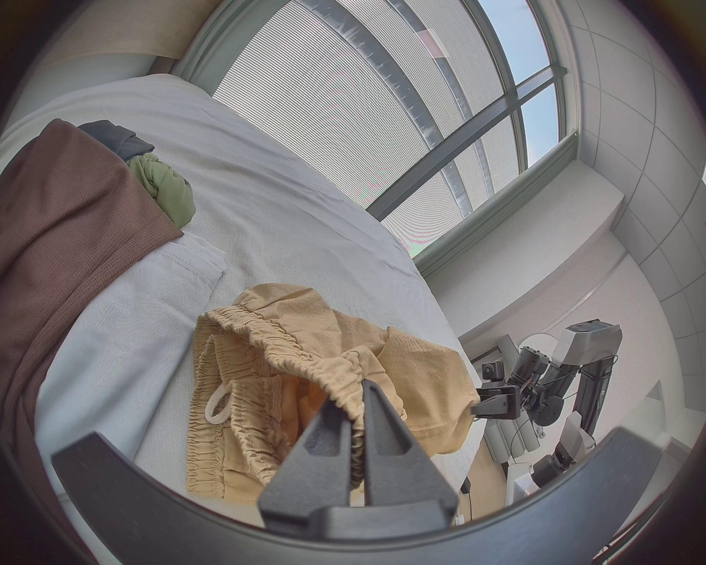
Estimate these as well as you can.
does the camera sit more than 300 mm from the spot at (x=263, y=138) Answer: yes
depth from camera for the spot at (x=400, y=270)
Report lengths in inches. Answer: 37.1
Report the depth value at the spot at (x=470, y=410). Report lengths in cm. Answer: 19.6
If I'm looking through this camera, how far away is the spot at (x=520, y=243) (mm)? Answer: 1598
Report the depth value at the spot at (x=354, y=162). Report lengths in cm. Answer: 117.8
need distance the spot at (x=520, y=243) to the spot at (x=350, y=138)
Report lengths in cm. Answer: 194.9
